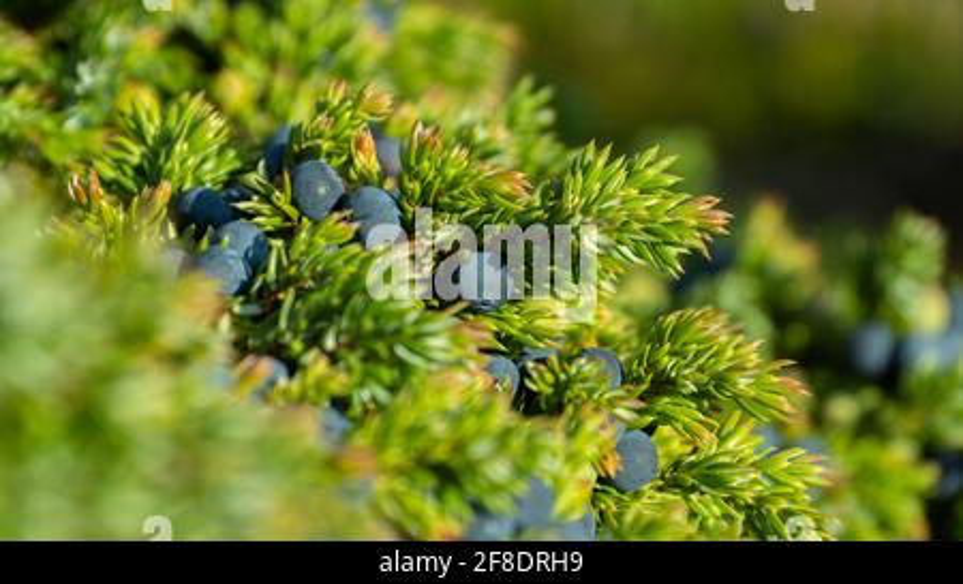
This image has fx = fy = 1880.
measured distance the blue berry located at (636, 460) to the evergreen sprig located at (707, 373) ... 18 mm.
the blue berry located at (636, 460) distance from viewpoint ... 252 mm.
the evergreen sprig located at (707, 373) depth value ... 262 mm.
